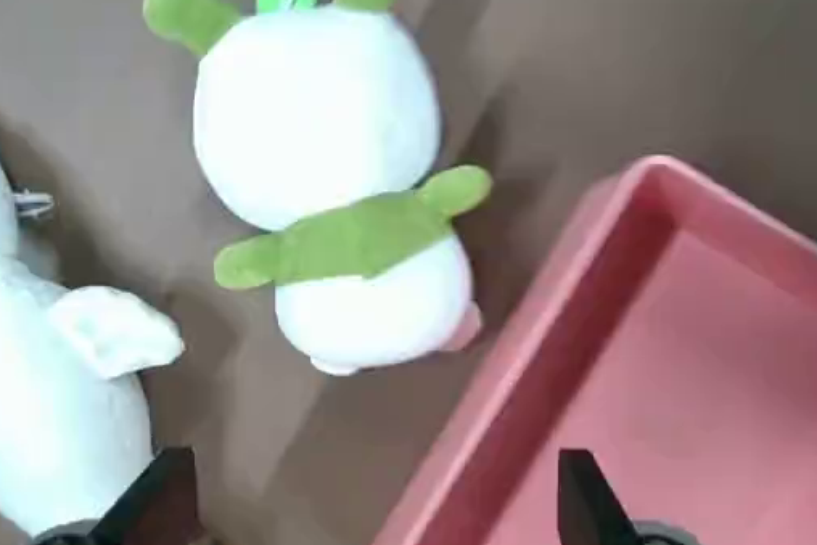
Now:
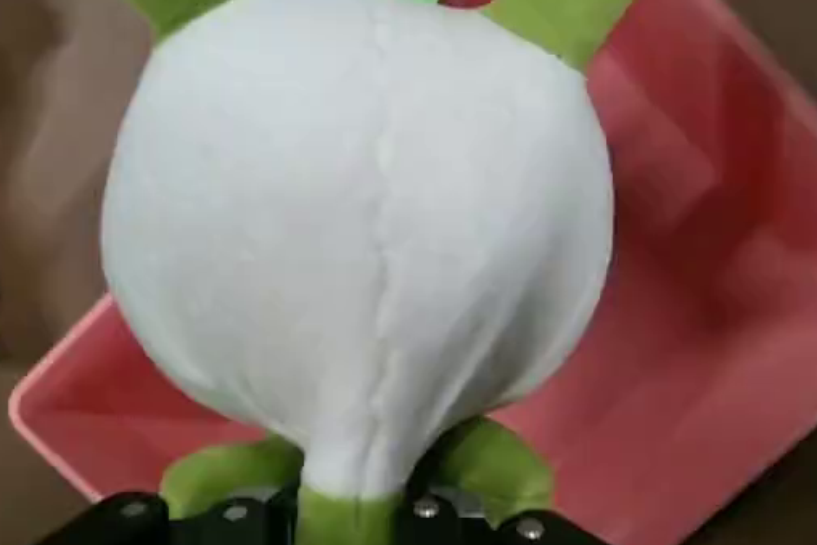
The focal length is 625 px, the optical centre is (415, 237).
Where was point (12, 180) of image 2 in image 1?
[225, 463]
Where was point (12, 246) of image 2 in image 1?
[238, 517]
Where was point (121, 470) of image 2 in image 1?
out of view
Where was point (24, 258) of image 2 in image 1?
[250, 523]
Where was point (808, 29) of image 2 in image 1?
out of view
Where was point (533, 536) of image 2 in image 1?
on the gripper
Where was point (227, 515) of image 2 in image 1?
on the gripper
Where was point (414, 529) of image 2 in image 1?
on the gripper
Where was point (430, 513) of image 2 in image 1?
on the gripper
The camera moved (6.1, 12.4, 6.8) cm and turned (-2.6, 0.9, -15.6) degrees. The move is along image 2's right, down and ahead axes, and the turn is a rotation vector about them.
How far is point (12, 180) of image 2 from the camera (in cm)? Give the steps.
Match in image 1: (225, 463)
Lens distortion: small
Corrected for the turn = (225, 463) rotated by (2.6, -0.9, 15.6) degrees = (167, 373)
Disparity in y = 373 - 180 = 193 px
Pixels from centre = 373 - 237 = 136 px
Depth = (focal length · move down - pixels from centre · move ahead) / disparity = (625 · 12.4 - 136 · 6.8) / 193 = (7750 - 924.8) / 193 = 6825.2 / 193 = 35.4 cm
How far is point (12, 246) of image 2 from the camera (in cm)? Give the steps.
Match in image 1: (238, 517)
Lens distortion: small
Corrected for the turn = (238, 517) rotated by (2.6, -0.9, 15.6) degrees = (166, 427)
Disparity in y = 427 - 246 = 181 px
Pixels from centre = 427 - 237 = 190 px
Depth = (focal length · move down - pixels from centre · move ahead) / disparity = (625 · 12.4 - 190 · 6.8) / 181 = (7750 - 1292) / 181 = 6458 / 181 = 35.7 cm
